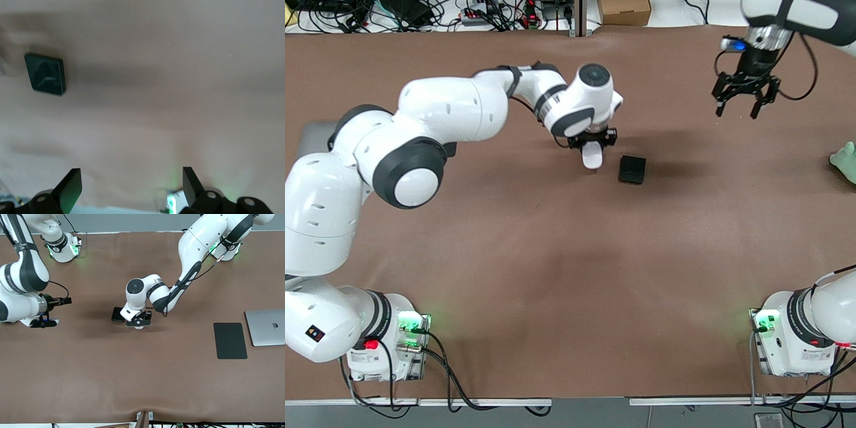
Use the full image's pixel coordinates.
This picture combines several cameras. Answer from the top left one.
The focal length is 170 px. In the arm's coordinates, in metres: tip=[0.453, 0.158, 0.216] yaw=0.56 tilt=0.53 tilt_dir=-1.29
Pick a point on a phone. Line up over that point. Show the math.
Phone: pixel (45, 74)
Going straight down, the gripper lands at: (154, 73)
Error right in the picture ≈ -0.223 m
Error up in the picture ≈ -0.005 m
Picture right, in the arm's axes = (cos(yaw), sin(yaw)) = (cos(0.56), sin(0.56)) = (0.847, 0.531)
Picture up, in the arm's axes = (-sin(yaw), cos(yaw)) = (-0.531, 0.847)
Move = error right × picture right + error up × picture up = -0.223 × (0.847, 0.531) + (-0.005) × (-0.531, 0.847) = (-0.186, -0.123) m
Target = tip + move = (0.453, 0.158) + (-0.186, -0.123) = (0.267, 0.035) m
Length of the move = √((-0.186)² + (-0.123)²) = 0.223 m
Lined up already (within 0.02 m)? 0.223 ≥ 0.02, so no
